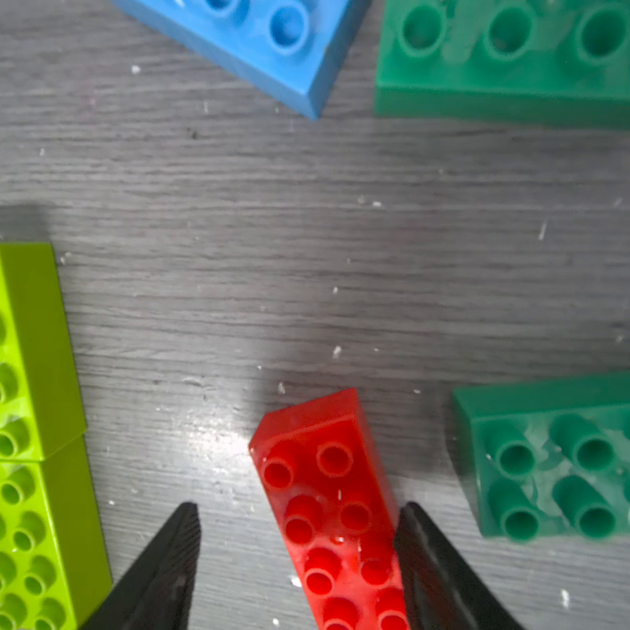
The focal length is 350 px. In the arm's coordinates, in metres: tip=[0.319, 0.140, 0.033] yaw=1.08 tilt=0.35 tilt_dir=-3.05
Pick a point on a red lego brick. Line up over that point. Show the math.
Red lego brick: pixel (325, 502)
Going straight down, the gripper lands at: (306, 519)
Error right in the picture ≈ 0.005 m
Error up in the picture ≈ 0.007 m
Picture right, in the arm's axes = (cos(yaw), sin(yaw)) = (cos(1.08), sin(1.08)) = (0.471, 0.882)
Picture up, in the arm's axes = (-sin(yaw), cos(yaw)) = (-0.882, 0.471)
Move = error right · picture right + error up · picture up = 0.005 · (0.471, 0.882) + 0.007 · (-0.882, 0.471) = (-0.004, 0.008) m
Target = tip + move = (0.319, 0.140) + (-0.004, 0.008) = (0.315, 0.148) m
Length of the move = √((-0.004)² + 0.008²) = 0.009 m
Already lined up (within 0.02 m)? 0.009 < 0.02, so yes
